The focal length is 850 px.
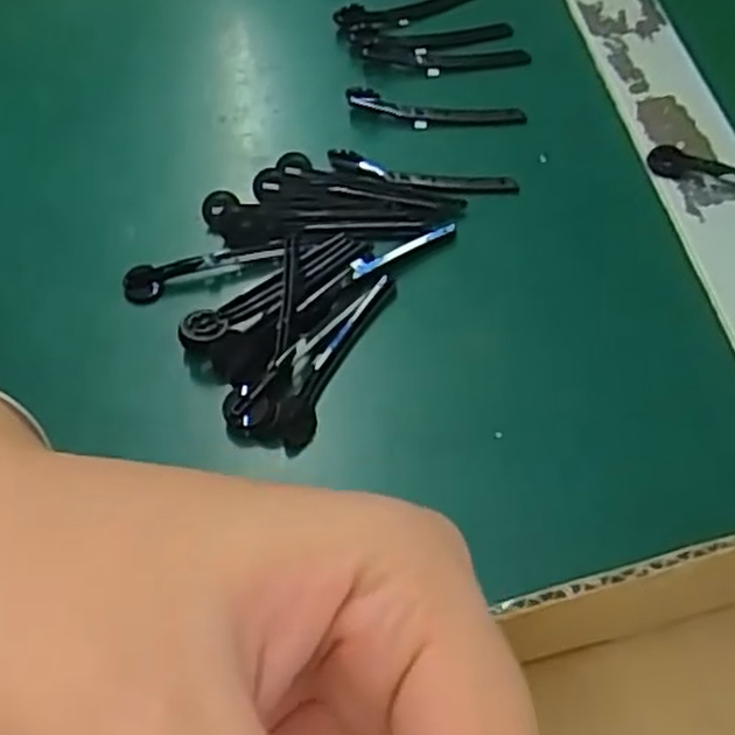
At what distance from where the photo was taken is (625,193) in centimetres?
33.0

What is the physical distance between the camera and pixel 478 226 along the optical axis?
0.322 metres

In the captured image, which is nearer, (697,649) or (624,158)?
(697,649)

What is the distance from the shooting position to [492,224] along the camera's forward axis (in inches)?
12.74

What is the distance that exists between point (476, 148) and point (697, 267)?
0.095m

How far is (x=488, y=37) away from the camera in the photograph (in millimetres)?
375

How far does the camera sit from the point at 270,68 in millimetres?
375

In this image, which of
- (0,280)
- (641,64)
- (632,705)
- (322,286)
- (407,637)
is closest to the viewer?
(407,637)

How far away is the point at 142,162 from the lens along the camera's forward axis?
343mm

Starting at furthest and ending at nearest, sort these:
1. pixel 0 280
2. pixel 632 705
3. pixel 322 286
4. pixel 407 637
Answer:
1. pixel 0 280
2. pixel 322 286
3. pixel 632 705
4. pixel 407 637

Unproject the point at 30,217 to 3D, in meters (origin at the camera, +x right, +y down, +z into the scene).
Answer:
(-0.136, -0.061, 0.335)

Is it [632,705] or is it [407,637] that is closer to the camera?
[407,637]

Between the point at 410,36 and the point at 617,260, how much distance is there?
0.471 ft

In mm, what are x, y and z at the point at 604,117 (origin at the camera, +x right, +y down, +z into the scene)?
(98, -104, 352)

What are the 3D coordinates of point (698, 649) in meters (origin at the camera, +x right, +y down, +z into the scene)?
(0.086, 0.073, 0.233)

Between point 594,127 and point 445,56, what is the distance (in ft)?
0.240

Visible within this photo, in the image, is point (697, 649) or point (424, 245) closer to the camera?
point (697, 649)

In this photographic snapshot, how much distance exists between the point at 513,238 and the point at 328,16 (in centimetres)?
15.1

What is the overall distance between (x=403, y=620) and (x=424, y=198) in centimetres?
22.4

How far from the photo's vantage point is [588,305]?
0.316 m

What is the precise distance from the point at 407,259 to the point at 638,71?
145 mm

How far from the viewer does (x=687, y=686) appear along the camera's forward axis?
22.7 centimetres

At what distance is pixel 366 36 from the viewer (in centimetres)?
37.9
